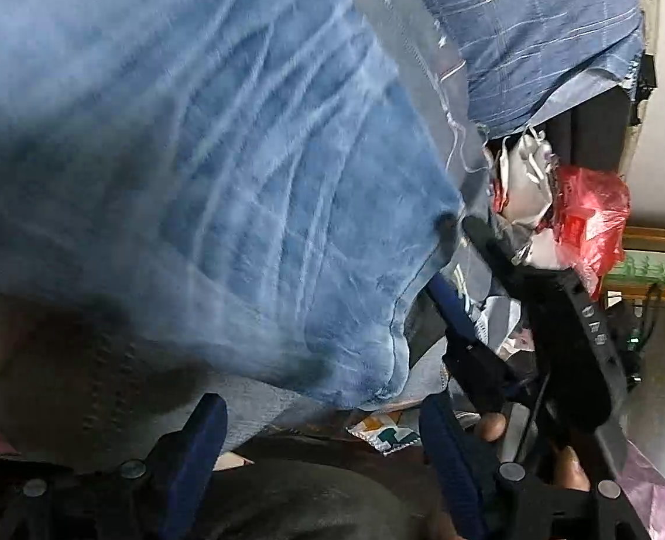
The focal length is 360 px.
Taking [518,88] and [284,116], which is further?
[518,88]

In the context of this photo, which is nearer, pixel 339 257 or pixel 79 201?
pixel 79 201

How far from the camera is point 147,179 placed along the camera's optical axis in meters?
0.106

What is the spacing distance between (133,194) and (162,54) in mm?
52

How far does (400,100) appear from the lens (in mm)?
181

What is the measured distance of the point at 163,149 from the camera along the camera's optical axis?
10.9 cm

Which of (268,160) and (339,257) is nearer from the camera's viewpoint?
(268,160)

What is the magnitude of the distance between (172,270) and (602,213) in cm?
79.1

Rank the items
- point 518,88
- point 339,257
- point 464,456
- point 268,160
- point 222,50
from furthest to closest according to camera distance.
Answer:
point 518,88 > point 339,257 > point 268,160 > point 222,50 > point 464,456

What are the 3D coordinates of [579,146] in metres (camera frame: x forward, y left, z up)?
(0.665, -0.579, 0.307)

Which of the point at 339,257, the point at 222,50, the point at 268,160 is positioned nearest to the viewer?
the point at 222,50

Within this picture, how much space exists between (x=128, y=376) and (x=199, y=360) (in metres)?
0.030

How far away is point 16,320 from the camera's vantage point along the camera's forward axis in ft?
0.238

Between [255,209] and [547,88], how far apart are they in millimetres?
624

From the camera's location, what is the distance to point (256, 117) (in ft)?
0.439

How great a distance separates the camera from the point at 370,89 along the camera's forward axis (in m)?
0.166

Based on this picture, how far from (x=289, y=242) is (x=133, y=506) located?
4.82 inches

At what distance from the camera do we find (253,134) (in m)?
0.134

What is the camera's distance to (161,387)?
0.379 feet

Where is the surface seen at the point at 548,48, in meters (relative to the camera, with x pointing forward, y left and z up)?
(0.424, -0.348, 0.372)

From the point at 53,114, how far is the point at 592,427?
0.862 feet

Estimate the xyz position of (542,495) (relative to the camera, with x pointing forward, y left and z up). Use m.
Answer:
(0.060, -0.050, -0.050)

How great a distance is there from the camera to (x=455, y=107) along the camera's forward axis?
0.436m
